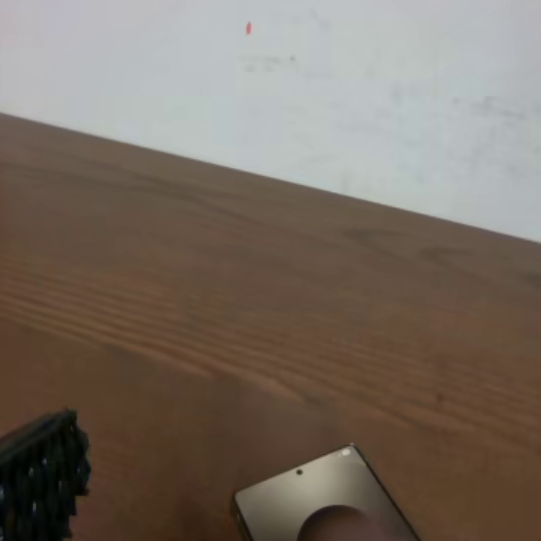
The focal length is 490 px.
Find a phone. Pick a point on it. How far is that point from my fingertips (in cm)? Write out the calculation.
Where the fingertips would meet: pixel (331, 443), depth: about 9.5 cm
Phone: pixel (323, 502), depth: about 25.4 cm
Ahead = object depth - fingertip depth = 25.4 - 9.5 = 15.9 cm
Right of the fingertips: about -0.6 cm
Down from the fingertips: about 8.7 cm
Straight-line distance = sqrt(ahead^2 + right^2 + down^2) = sqrt(15.9^2 + (-0.6)^2 + 8.7^2) = 18.1 cm
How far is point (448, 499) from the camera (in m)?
0.281
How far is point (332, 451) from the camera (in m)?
0.280
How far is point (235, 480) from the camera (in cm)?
26.6
